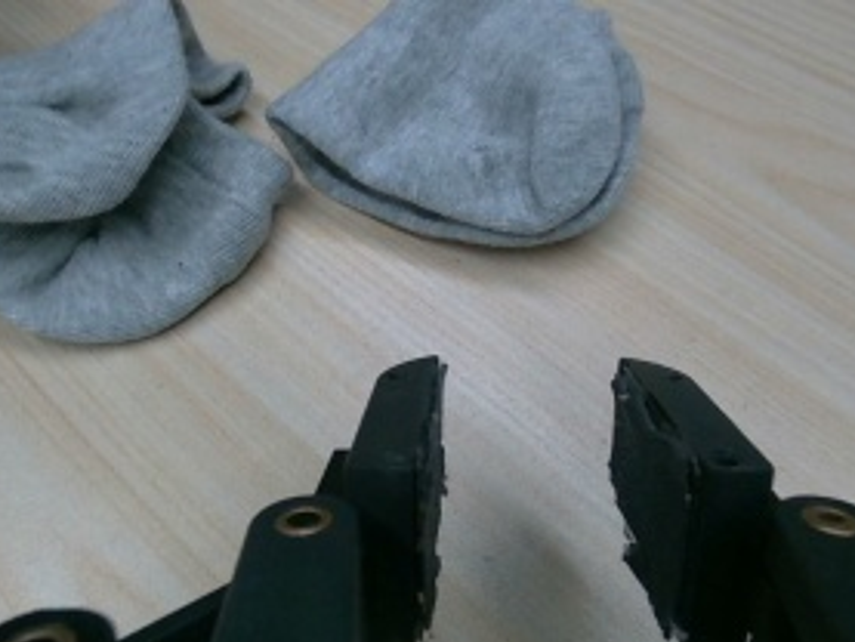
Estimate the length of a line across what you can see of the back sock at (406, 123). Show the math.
True size ~ 8.6 cm
Edge pixels: (273, 123), (640, 123)
Size in pixels = 640 - 273 = 367 px
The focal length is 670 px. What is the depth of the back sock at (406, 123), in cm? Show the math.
Distance from the camera = focal length * true size / size in pixels = 670 * 8.6 / 367 = 15.7 cm
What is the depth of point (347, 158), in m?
0.154
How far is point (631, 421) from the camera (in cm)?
8.5
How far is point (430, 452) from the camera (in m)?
0.080
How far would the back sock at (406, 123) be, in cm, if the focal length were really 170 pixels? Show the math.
Distance from the camera = focal length * true size / size in pixels = 170 * 8.6 / 367 = 4.0 cm
